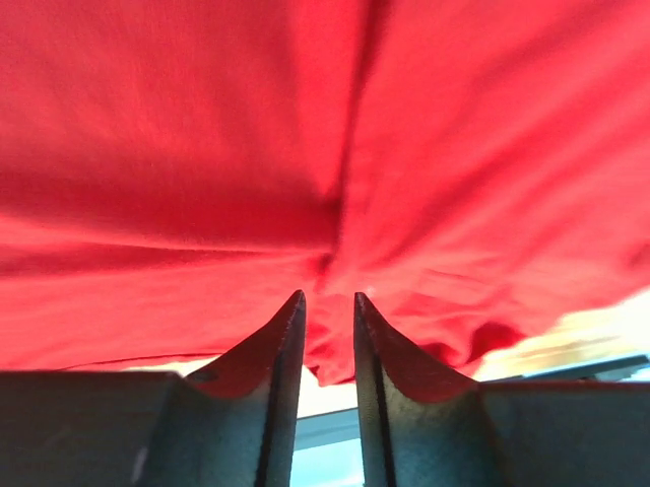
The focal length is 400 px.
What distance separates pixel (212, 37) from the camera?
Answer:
Somewhere near 103 millimeters.
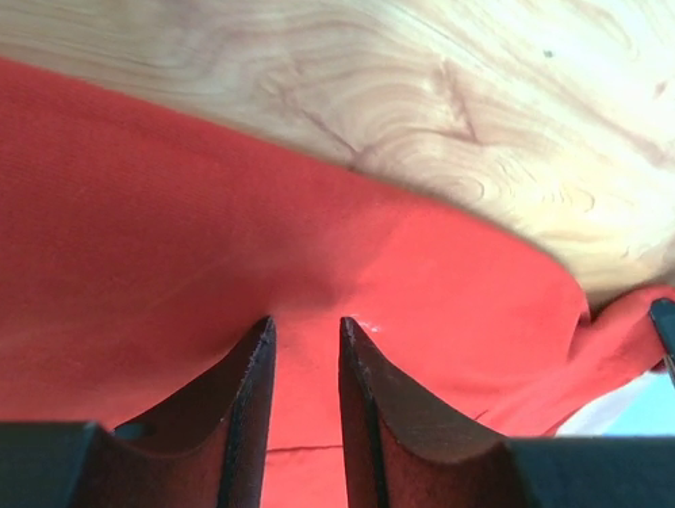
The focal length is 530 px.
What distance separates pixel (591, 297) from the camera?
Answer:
Somewhere near 318 millimeters.
